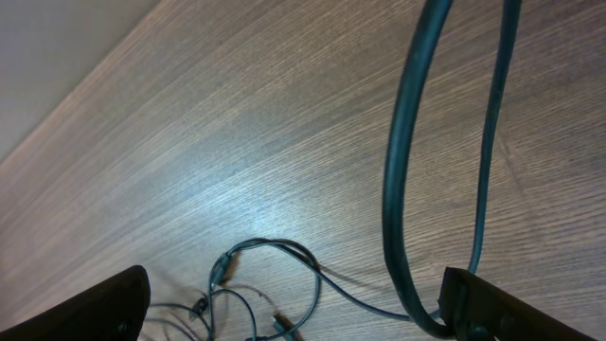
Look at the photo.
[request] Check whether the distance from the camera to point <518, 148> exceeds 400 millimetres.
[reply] no
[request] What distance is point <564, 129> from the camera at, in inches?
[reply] Maybe 8.0 inches.
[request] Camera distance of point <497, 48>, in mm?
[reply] Approximately 219 millimetres.
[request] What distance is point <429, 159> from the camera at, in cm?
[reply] Depth: 24.1 centimetres.
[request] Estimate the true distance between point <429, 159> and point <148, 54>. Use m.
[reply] Looks like 0.345 metres.
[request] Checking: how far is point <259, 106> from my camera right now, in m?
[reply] Roughly 0.307 metres from the viewpoint.
